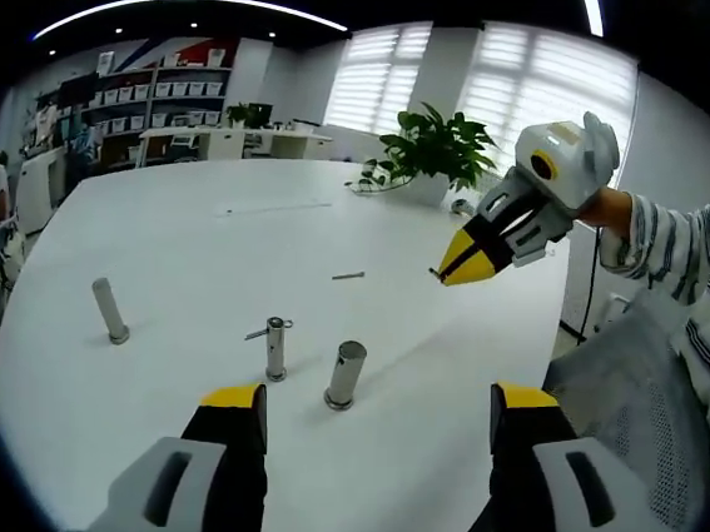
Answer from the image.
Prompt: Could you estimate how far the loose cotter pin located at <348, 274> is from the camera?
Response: The loose cotter pin located at <348, 274> has a depth from the camera of 38.0 cm.

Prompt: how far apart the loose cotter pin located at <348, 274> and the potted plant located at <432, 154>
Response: The Euclidean distance from the loose cotter pin located at <348, 274> to the potted plant located at <432, 154> measures 61.3 cm.

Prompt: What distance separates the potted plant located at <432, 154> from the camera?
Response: As far as I can tell, the potted plant located at <432, 154> is 78.7 cm from the camera.

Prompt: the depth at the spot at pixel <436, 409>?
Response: The spot at pixel <436, 409> lies at roughly 20.9 cm from the camera.

